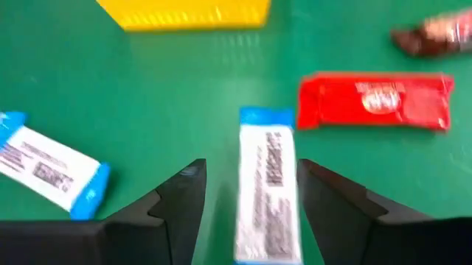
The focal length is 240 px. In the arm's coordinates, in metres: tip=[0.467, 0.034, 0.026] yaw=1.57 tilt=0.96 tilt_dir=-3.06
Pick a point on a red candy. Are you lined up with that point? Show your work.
Red candy: pixel (375, 101)
Where the gripper would land if it went straight down: (259, 193)
Error right in the picture ≈ 0.071 m
Error up in the picture ≈ 0.047 m
Picture right, in the arm's axes = (cos(yaw), sin(yaw)) = (cos(1.57), sin(1.57)) = (0.001, 1.000)
Picture up, in the arm's axes = (-sin(yaw), cos(yaw)) = (-1.000, 0.001)
Move = error right × picture right + error up × picture up = 0.071 × (0.001, 1.000) + 0.047 × (-1.000, 0.001) = (-0.047, 0.071) m
New position = tip + move = (0.467, 0.034) + (-0.047, 0.071) = (0.420, 0.105) m
Distance to move = √((-0.047)² + 0.071²) = 0.085 m
Lined up (within 0.02 m)? 0.085 ≥ 0.02, so no
